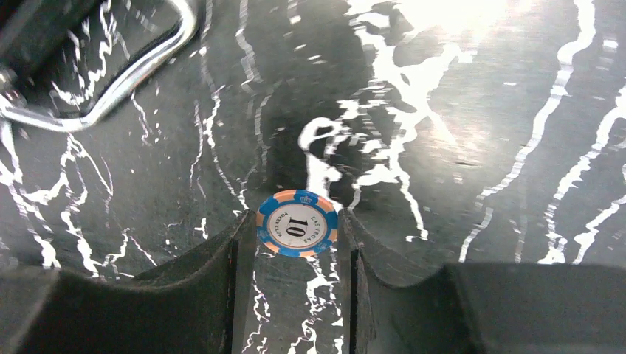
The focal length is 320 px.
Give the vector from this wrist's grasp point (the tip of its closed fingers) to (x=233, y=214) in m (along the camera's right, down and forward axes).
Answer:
(-0.041, 0.003, 0.045)

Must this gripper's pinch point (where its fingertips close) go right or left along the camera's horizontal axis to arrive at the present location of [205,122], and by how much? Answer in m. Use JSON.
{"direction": "left", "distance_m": 0.050}

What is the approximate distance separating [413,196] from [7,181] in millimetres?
261

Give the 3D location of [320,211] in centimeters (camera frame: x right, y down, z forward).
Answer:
(0.3, 1.4, 14.5)

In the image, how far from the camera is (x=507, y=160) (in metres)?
0.154

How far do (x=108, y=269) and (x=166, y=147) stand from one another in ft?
0.397

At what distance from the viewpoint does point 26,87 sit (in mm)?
170

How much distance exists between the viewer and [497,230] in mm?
171

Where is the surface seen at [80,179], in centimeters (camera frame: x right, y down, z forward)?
(-14.9, 0.0, 20.2)

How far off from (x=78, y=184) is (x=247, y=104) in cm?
13.1

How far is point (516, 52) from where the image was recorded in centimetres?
13.3

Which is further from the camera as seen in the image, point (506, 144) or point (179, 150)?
point (179, 150)

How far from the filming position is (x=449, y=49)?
137 millimetres

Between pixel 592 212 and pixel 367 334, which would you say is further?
pixel 592 212

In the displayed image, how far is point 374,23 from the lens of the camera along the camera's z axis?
0.450 feet

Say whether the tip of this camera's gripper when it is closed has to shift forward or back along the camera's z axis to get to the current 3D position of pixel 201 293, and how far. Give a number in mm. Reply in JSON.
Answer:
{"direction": "back", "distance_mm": 82}

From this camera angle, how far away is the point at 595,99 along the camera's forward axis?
0.136 metres

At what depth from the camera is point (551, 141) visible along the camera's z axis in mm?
147

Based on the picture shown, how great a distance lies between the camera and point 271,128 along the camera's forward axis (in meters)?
0.166

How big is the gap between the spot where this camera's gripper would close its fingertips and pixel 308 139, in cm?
4.2

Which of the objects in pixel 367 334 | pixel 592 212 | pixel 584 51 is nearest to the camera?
pixel 367 334

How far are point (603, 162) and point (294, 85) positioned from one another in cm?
14.9

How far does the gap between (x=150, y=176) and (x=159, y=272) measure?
0.435 feet

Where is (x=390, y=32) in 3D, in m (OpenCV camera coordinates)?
(0.033, -0.064, 0.138)

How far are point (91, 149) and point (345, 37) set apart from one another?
16.1cm

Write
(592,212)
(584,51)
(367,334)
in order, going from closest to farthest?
(367,334), (584,51), (592,212)

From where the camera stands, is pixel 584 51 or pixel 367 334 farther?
pixel 584 51
